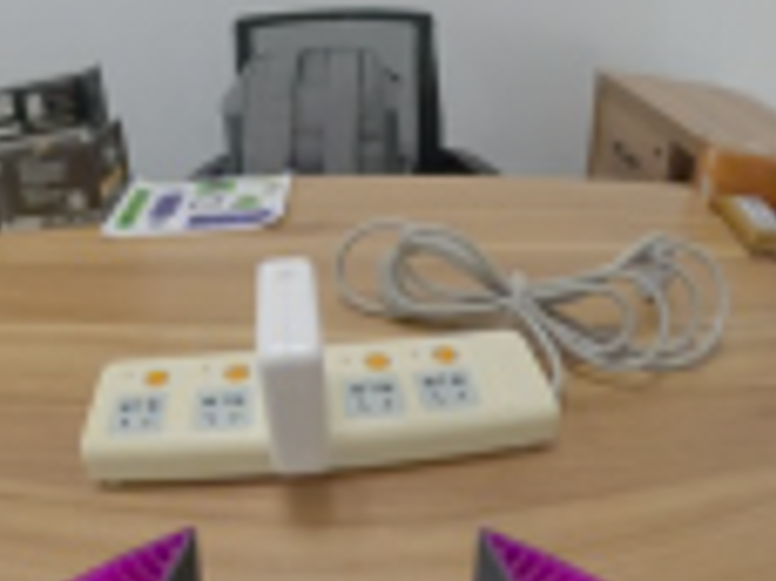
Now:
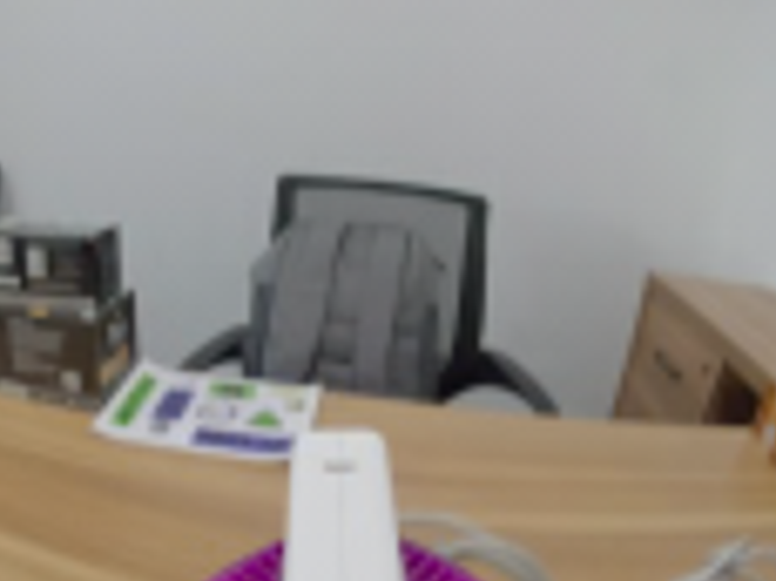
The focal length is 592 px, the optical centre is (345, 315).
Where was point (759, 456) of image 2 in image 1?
[698, 206]
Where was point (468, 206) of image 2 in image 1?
[415, 22]
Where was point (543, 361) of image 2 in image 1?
[512, 168]
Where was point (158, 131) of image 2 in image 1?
[114, 6]
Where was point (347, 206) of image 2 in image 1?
[301, 35]
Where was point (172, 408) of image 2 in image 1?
[166, 208]
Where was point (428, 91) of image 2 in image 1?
out of view
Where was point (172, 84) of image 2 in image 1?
out of view
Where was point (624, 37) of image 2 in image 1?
out of view
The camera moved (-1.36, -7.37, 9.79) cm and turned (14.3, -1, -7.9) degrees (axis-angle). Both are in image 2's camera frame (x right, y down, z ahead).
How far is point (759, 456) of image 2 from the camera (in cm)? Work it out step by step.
Match in image 1: (698, 206)
Lens distortion: too large to triangulate
Depth: about 52.1 cm
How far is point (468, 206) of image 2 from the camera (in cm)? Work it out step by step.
Match in image 1: (415, 22)
Lens distortion: too large to triangulate
Depth: about 111.2 cm
